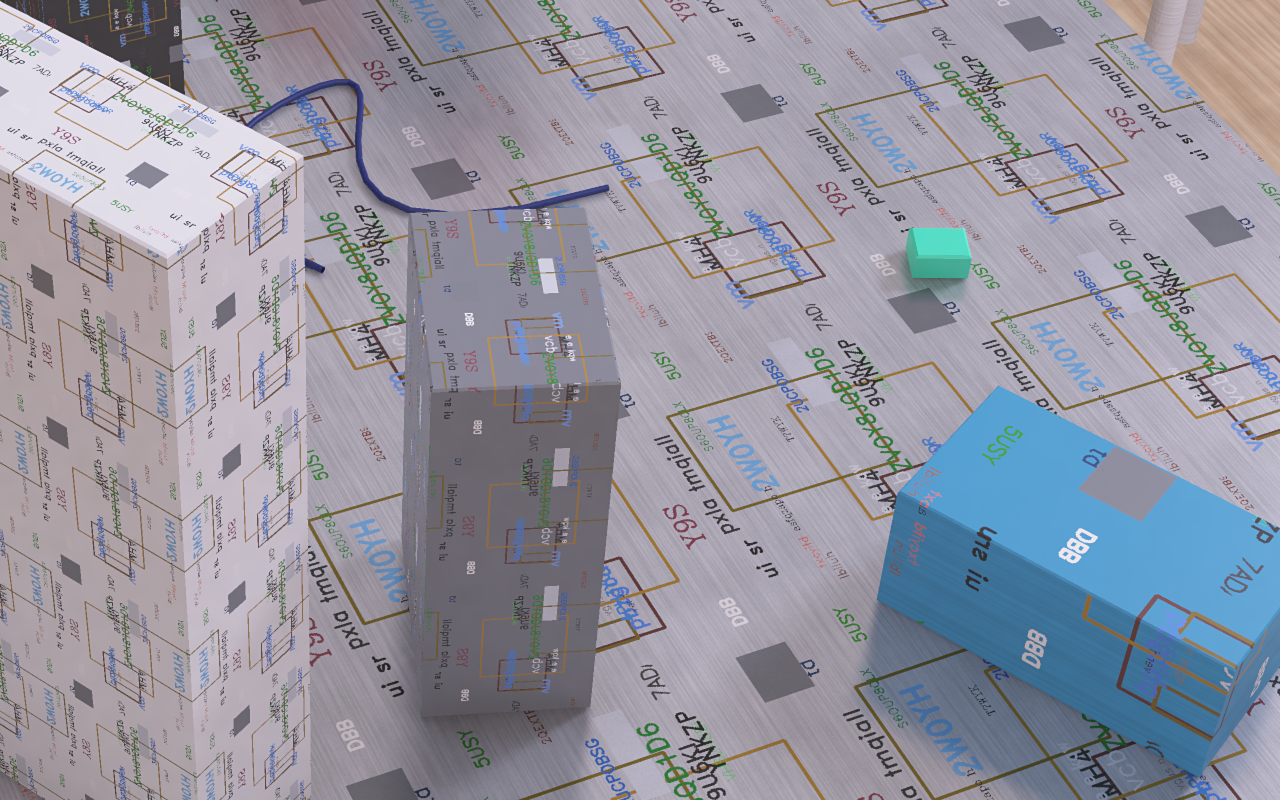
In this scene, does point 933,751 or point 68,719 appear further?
point 933,751

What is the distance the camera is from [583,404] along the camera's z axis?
89.3 cm

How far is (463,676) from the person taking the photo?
38.47 inches

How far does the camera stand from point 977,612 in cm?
101.8

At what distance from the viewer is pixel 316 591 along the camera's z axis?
3.382 ft

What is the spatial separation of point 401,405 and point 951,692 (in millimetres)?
253

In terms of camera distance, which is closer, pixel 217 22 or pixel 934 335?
pixel 934 335

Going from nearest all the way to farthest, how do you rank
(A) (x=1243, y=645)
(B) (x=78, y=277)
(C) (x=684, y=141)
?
(B) (x=78, y=277) → (A) (x=1243, y=645) → (C) (x=684, y=141)

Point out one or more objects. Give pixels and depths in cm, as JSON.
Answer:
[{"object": "box", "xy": [1090, 577], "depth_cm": 98.3}]

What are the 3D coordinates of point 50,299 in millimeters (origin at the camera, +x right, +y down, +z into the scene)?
(-166, -28, 773)

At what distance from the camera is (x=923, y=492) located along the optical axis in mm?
1008

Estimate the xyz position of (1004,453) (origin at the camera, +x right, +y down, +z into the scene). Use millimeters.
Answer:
(136, 20, 1026)

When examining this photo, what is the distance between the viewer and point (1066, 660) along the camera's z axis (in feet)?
3.293

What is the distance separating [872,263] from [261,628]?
41.3cm

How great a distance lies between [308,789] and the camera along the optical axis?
3.135 feet

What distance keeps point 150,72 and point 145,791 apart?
323 mm

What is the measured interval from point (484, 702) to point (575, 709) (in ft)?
0.112

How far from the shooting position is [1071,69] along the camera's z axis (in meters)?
1.310
